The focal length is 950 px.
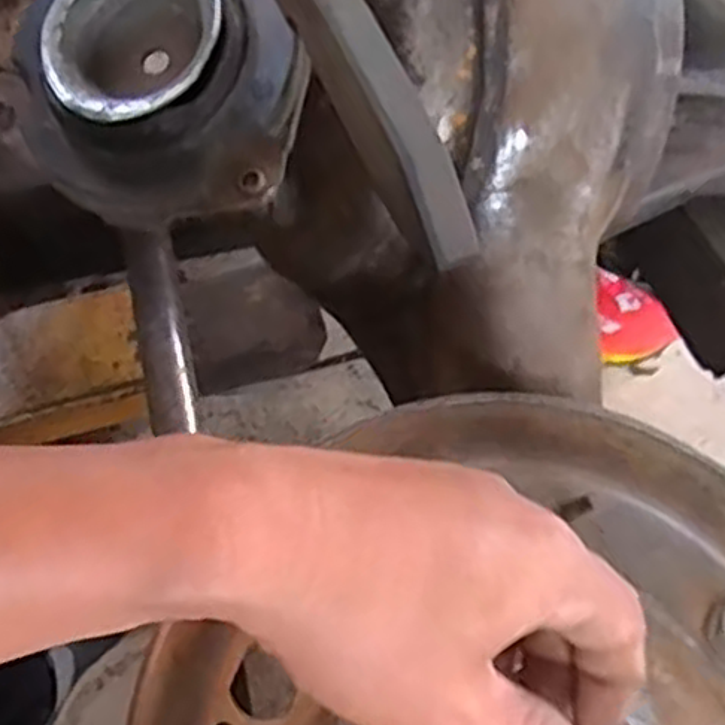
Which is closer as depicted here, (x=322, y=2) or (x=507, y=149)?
(x=322, y=2)

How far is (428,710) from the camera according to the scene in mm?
237

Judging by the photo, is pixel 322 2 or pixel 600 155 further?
pixel 600 155

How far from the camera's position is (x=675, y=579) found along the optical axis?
1.304ft

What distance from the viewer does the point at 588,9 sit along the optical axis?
39.2 cm

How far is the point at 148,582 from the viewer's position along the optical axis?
0.21 meters

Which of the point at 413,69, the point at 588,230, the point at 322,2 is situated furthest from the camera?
the point at 588,230

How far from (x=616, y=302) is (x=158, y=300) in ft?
1.32

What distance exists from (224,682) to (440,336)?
180 mm

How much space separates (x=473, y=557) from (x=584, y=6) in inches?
9.76

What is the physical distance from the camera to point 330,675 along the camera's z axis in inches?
8.99

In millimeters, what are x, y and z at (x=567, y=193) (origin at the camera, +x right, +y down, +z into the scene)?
(85, -72, 422)

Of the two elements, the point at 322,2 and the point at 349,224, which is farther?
the point at 349,224

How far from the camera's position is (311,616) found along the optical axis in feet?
0.73

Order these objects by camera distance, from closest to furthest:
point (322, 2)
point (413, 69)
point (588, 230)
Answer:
point (322, 2)
point (413, 69)
point (588, 230)

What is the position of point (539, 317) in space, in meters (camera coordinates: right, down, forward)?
(0.074, -0.019, 0.426)

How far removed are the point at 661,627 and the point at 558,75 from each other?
0.22 metres

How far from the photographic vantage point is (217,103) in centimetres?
37.9

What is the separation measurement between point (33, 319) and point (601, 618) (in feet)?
1.38

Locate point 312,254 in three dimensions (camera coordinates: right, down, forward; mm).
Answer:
(-25, -52, 465)

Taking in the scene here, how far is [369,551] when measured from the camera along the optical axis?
228 millimetres

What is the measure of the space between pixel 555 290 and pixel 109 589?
0.27 metres

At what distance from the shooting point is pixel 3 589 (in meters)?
0.20
